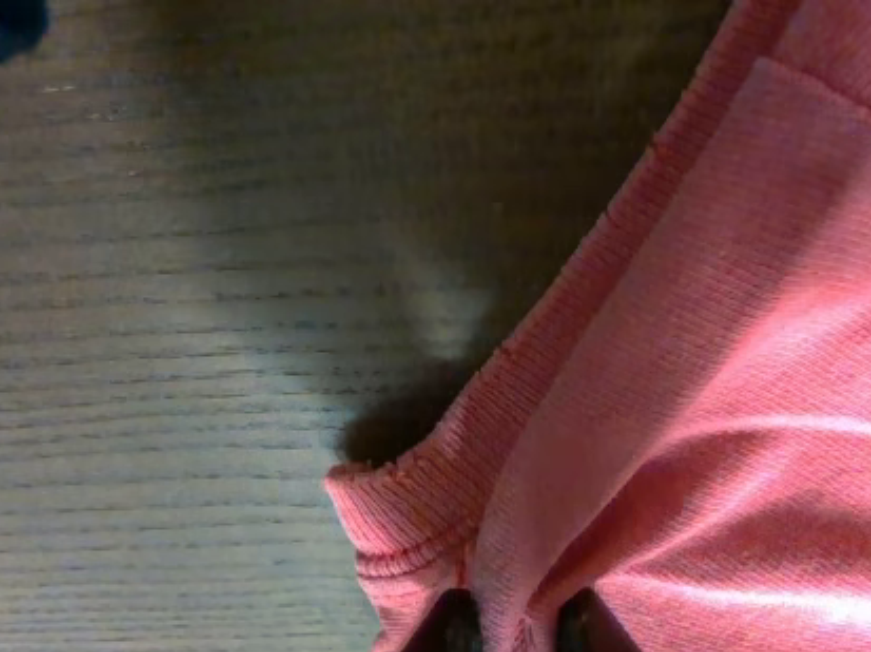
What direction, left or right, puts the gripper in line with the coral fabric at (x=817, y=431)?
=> I'm going with right.
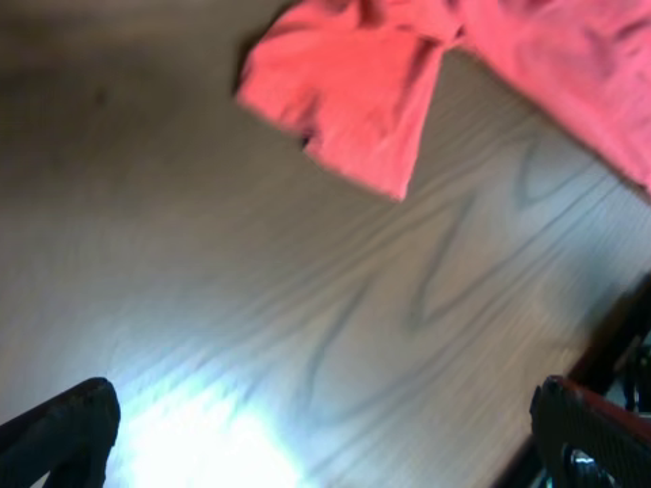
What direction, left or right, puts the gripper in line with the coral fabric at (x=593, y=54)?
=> I'm going with right.
